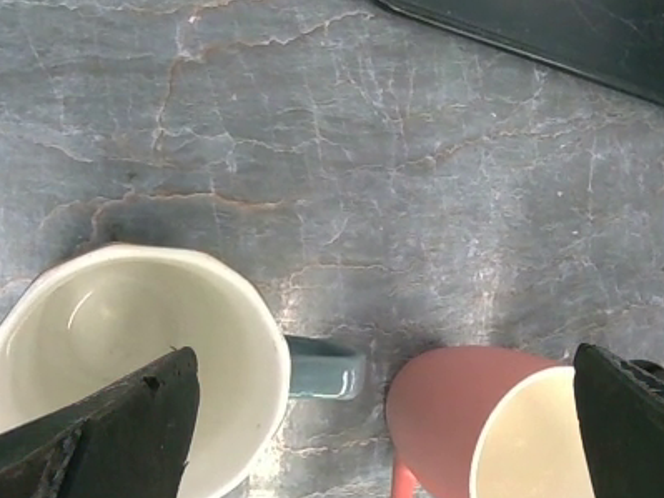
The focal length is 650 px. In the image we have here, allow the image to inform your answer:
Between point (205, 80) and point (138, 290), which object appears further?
point (205, 80)

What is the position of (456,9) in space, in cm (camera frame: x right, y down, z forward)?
(6.6, -12.6, 34.5)

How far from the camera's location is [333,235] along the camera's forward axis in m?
0.326

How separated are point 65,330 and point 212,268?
112 mm

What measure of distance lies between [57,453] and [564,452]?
25.6 centimetres

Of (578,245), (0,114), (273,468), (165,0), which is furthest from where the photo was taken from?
(578,245)

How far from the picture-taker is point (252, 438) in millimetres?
203

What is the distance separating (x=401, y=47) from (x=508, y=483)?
0.220 m

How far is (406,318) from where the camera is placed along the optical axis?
34.2 centimetres

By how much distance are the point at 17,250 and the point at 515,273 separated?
249 mm

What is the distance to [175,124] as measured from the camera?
0.299m

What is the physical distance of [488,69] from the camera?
0.354m

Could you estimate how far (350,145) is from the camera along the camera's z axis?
32.8 centimetres

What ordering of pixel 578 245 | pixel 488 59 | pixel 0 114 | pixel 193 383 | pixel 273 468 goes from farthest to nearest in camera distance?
pixel 578 245, pixel 488 59, pixel 273 468, pixel 0 114, pixel 193 383

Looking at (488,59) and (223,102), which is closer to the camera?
(223,102)

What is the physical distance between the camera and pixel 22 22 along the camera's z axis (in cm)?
27.7

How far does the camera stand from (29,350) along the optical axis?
204 mm

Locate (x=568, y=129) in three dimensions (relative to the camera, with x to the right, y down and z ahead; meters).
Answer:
(0.139, -0.070, 0.375)

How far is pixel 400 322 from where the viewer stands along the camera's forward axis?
34.1cm

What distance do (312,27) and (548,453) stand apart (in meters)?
0.232

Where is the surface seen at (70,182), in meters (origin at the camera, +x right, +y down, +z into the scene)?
(-0.109, -0.027, 0.285)

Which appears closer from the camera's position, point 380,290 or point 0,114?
point 0,114

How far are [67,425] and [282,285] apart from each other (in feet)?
0.710
